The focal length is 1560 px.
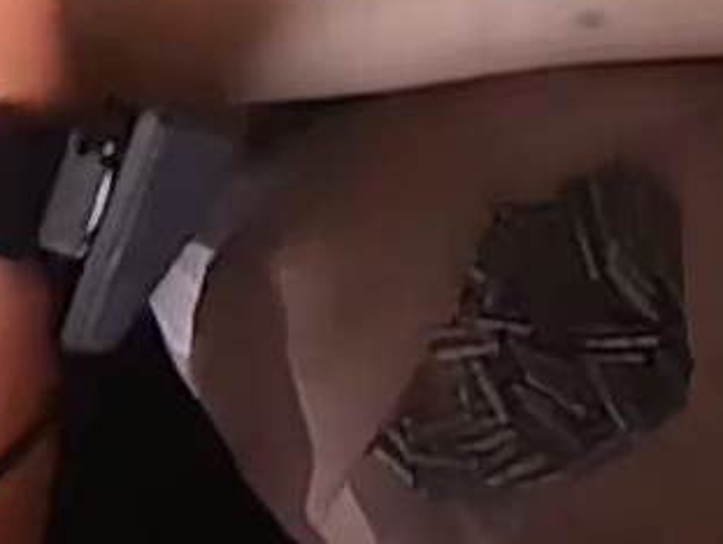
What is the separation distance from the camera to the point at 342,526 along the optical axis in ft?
2.84

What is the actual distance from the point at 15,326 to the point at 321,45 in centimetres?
13.4

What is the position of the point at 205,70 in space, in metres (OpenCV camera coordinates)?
(-0.045, -0.058, 0.451)

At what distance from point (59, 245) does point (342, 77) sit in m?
0.11

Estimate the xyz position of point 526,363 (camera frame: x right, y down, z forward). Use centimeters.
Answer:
(9.8, 5.5, 92.5)

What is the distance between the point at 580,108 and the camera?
774 mm

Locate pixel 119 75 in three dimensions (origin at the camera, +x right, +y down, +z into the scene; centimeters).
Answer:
(-6.8, -5.5, 43.9)

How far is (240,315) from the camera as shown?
726mm

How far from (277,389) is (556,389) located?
0.811 ft

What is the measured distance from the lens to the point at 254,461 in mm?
732

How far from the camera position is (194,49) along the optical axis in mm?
448

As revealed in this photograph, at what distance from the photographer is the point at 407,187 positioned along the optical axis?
0.79m

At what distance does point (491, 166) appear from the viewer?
0.79 meters

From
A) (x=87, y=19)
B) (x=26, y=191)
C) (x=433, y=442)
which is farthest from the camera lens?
(x=433, y=442)

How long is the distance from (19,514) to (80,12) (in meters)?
0.14

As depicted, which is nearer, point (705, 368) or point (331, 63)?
point (331, 63)

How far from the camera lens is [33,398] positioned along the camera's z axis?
1.298 feet

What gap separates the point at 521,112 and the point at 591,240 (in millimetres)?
167

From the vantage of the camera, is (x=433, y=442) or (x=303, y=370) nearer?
(x=303, y=370)

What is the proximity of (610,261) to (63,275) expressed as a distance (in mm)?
566

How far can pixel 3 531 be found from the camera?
0.41m

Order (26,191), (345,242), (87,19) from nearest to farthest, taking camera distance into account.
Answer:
(26,191) → (87,19) → (345,242)

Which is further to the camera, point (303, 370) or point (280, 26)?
point (303, 370)
